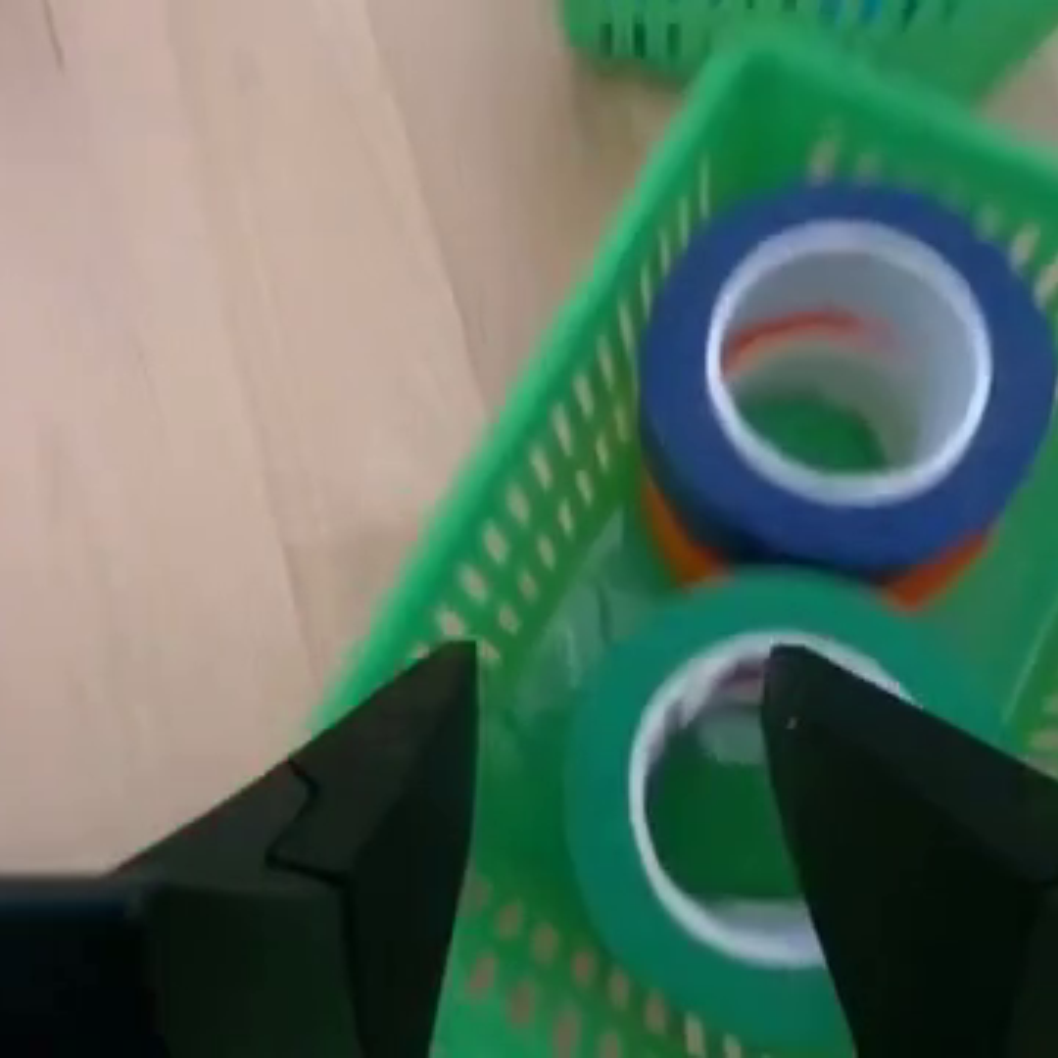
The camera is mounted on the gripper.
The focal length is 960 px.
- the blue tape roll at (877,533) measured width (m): 0.059
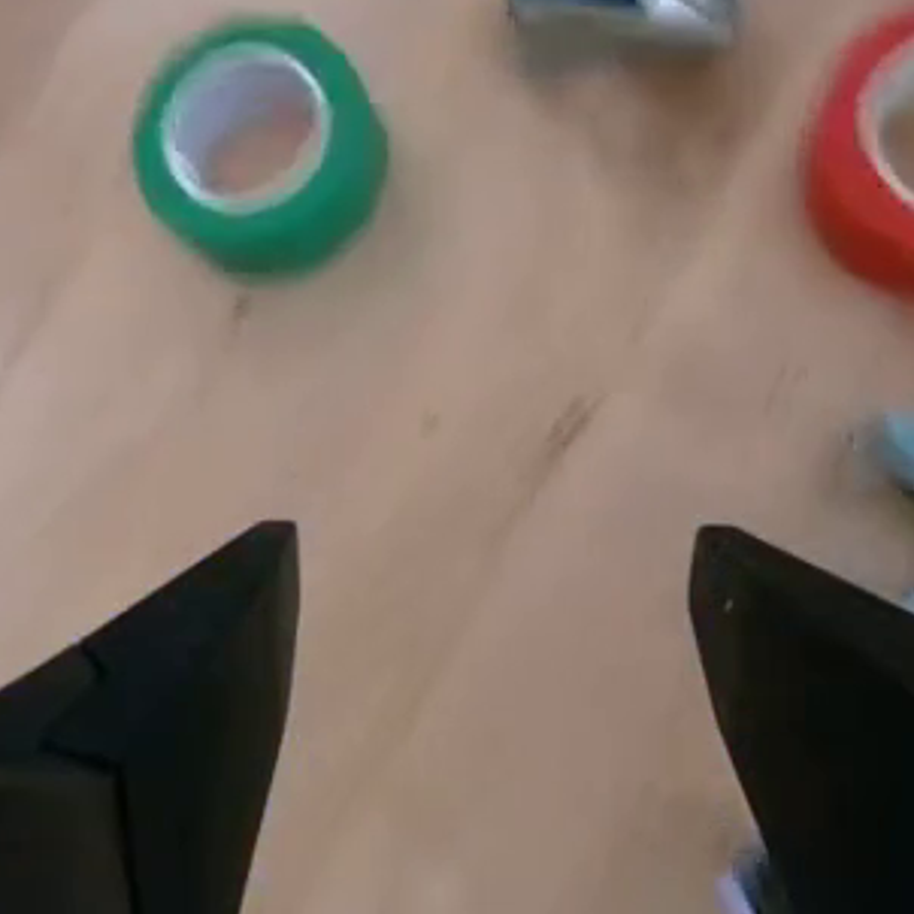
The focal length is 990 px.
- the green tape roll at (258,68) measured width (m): 0.064
